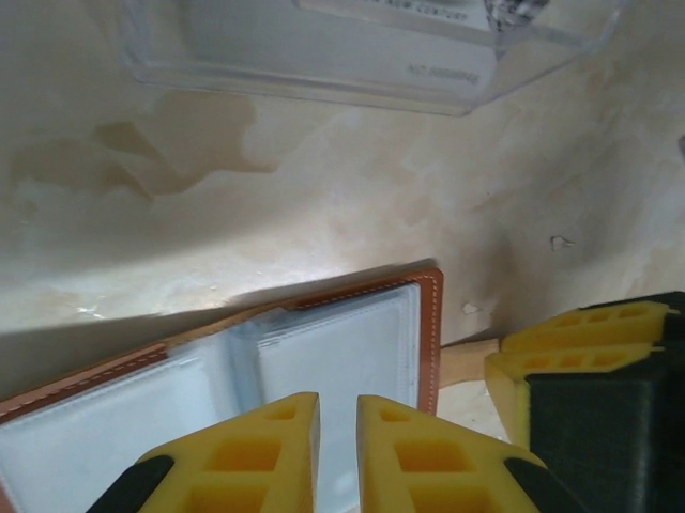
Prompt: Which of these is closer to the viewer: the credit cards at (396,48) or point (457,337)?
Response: the credit cards at (396,48)

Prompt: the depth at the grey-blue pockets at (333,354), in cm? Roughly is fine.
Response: 14cm

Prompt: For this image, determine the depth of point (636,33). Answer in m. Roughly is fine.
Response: 0.16m

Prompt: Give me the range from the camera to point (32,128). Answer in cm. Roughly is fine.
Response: 10cm

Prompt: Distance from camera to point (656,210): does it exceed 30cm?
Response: no

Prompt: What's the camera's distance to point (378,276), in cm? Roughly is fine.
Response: 15cm

